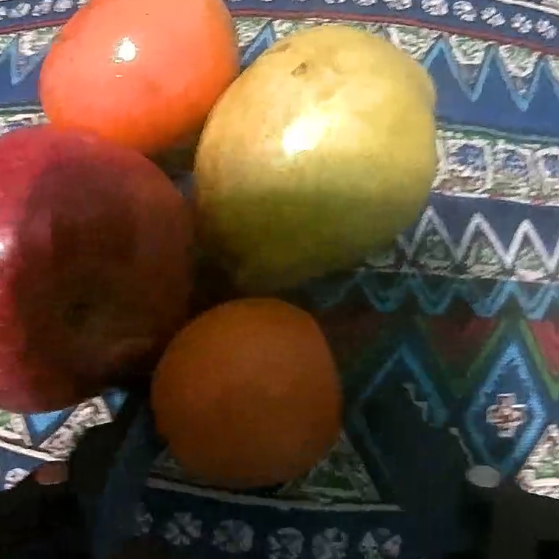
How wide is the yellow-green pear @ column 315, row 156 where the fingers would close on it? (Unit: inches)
2.3 in
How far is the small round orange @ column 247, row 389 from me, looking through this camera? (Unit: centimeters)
9.0 cm
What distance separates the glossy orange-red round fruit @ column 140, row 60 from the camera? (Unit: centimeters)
10.8 cm
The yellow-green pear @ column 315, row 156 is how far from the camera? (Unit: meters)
0.093 m
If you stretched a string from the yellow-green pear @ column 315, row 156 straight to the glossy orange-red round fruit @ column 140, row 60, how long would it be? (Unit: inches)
2.2 in
